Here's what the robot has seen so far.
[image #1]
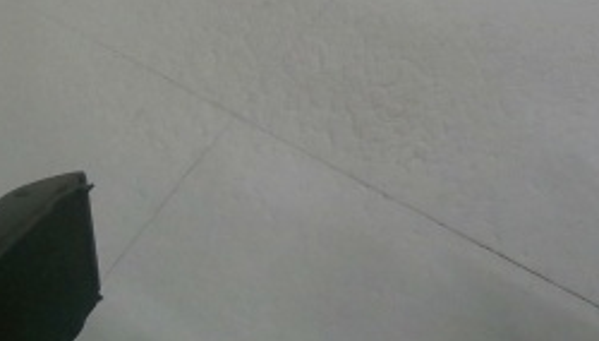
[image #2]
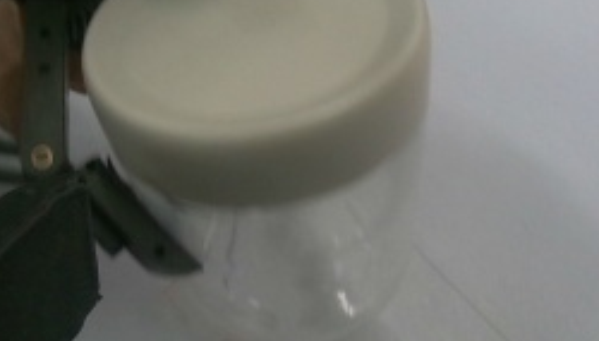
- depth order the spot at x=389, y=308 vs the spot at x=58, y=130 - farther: the spot at x=389, y=308
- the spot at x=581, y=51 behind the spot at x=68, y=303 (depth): 27.1 cm
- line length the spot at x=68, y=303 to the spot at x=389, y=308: 19.0 cm
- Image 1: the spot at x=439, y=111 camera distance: 15.4 cm
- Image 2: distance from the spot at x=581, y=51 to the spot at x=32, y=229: 36.9 cm
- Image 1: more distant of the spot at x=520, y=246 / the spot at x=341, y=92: the spot at x=341, y=92
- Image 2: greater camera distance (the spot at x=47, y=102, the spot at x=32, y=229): the spot at x=47, y=102
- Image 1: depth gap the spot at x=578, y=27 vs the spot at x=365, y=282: 2.4 cm
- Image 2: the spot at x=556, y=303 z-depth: 23.8 cm
